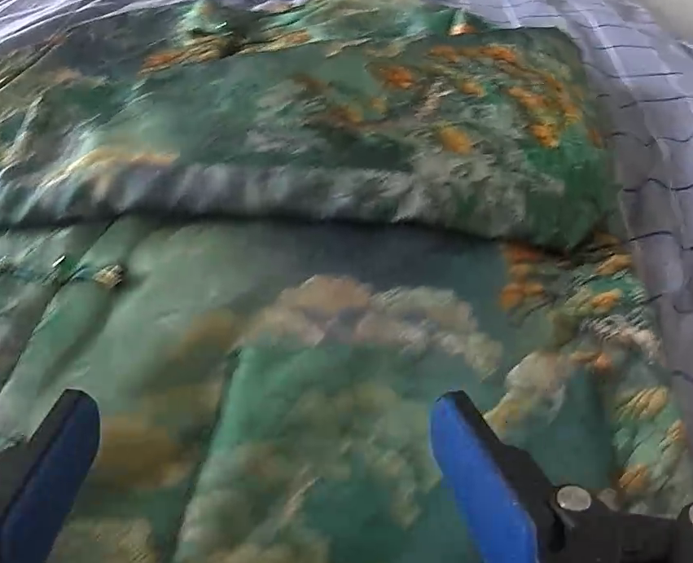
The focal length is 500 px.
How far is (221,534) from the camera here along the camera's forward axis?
133 mm

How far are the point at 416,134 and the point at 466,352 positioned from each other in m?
0.128

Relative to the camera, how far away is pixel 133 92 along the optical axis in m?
0.295

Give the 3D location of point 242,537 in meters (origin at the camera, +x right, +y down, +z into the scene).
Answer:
(-0.028, 0.077, 0.133)

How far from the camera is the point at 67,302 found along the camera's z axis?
193 mm

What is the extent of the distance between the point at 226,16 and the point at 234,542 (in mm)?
415

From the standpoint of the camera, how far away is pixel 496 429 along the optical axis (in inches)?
5.97

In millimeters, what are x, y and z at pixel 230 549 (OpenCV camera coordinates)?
(-31, 80, 130)

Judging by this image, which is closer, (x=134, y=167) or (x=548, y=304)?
(x=548, y=304)

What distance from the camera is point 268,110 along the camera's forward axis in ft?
0.872

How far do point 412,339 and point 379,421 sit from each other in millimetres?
35

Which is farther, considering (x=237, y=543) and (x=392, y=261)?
(x=392, y=261)

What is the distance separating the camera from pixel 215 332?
0.594 ft

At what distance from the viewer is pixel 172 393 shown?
164 mm

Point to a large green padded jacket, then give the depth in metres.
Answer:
(272,345), 0.178 metres

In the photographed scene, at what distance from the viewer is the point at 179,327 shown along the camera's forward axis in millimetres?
181
